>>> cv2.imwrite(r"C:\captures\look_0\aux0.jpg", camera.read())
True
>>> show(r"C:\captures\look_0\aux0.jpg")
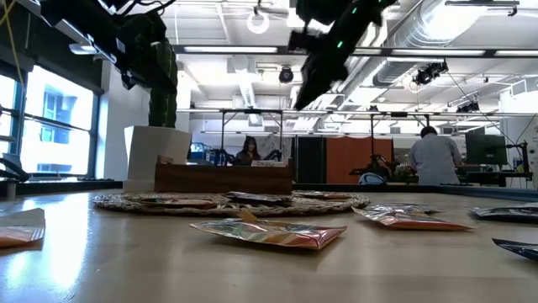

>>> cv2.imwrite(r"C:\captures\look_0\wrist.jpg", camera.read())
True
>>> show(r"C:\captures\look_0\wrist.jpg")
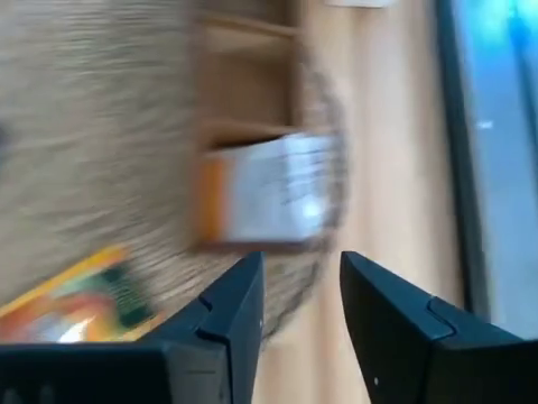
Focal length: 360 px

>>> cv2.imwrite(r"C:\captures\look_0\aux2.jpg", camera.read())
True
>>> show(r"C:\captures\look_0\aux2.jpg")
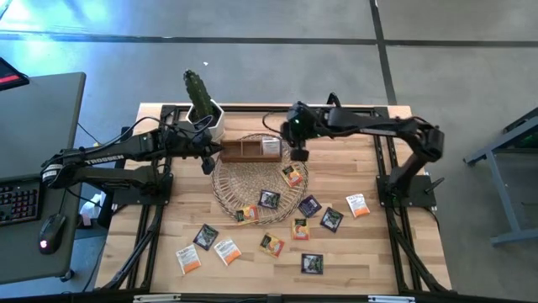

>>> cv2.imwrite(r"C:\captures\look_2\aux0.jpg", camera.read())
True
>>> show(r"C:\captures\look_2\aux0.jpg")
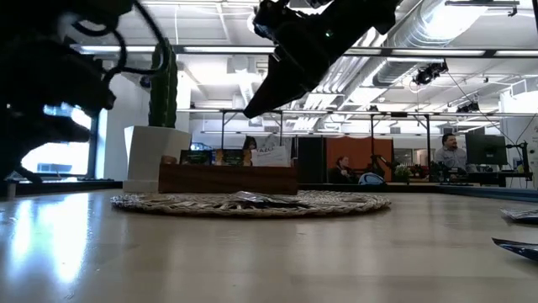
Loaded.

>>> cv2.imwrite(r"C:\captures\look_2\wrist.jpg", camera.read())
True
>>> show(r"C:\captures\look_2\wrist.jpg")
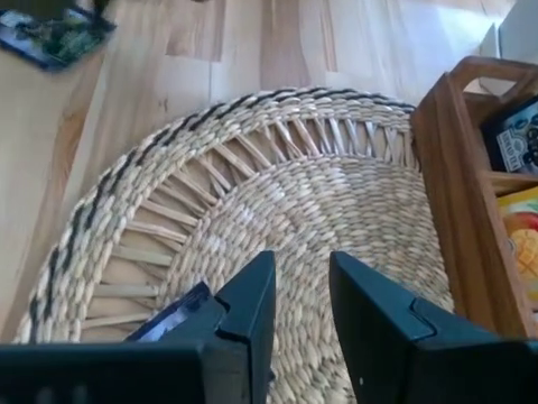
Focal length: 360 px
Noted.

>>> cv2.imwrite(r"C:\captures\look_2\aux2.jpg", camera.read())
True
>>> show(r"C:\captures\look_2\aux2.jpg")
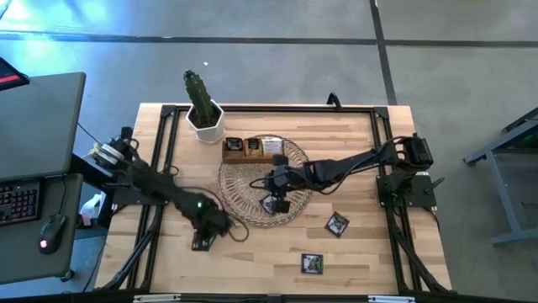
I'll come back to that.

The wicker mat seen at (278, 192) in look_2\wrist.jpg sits 242 mm from the camera.
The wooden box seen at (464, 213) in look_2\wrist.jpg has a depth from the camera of 225 mm.
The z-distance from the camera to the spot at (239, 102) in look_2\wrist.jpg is 271 mm.
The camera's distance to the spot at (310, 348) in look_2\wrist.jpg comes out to 201 mm.
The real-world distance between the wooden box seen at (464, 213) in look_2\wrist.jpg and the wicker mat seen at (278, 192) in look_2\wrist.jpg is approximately 116 mm.
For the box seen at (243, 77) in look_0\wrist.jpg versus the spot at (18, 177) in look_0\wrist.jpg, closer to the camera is the spot at (18, 177) in look_0\wrist.jpg.
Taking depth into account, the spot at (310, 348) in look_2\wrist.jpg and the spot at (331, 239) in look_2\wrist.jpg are 67 mm apart.
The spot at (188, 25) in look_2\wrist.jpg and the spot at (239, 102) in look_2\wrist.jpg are 94 mm apart.
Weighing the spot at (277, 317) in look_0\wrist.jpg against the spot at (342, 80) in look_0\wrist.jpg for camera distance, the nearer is the spot at (277, 317) in look_0\wrist.jpg.
